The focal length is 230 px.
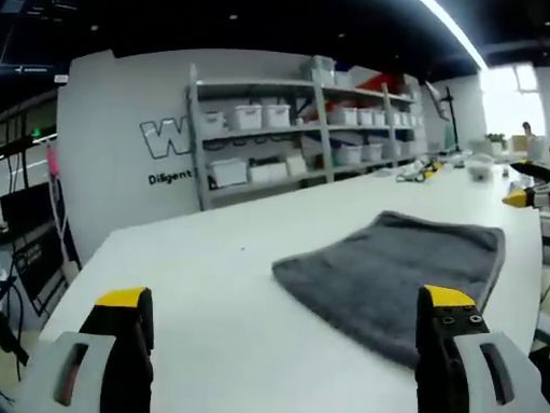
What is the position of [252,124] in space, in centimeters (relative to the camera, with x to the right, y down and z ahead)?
(-23.1, -81.6, 218.9)

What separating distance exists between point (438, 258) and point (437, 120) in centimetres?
588.2

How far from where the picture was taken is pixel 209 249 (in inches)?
22.92

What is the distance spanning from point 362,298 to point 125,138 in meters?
2.72

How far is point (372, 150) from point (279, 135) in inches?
58.81

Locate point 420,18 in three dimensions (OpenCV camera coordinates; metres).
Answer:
(2.162, -2.740, 1.998)

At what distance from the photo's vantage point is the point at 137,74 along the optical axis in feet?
6.71

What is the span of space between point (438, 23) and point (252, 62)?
3.12 meters

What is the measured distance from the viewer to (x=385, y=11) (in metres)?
1.95

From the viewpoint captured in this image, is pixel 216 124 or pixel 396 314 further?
pixel 216 124

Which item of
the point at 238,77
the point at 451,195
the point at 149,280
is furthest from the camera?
the point at 238,77

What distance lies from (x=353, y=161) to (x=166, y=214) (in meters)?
2.60

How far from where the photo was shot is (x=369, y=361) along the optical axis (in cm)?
18.6

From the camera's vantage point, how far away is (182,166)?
2507 mm

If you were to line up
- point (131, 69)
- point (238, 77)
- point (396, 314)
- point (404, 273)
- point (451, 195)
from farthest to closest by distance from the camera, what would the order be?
point (238, 77) > point (131, 69) > point (451, 195) > point (404, 273) > point (396, 314)

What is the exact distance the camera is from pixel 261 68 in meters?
2.82

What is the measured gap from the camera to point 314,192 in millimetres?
1181

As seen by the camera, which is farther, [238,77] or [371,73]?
[371,73]

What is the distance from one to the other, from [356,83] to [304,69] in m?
1.56

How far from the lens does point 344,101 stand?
350.5 cm

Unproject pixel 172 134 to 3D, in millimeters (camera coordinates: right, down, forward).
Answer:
(-1207, -824, 2402)

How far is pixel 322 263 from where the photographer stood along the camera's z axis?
404 millimetres

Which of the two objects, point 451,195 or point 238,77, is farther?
point 238,77
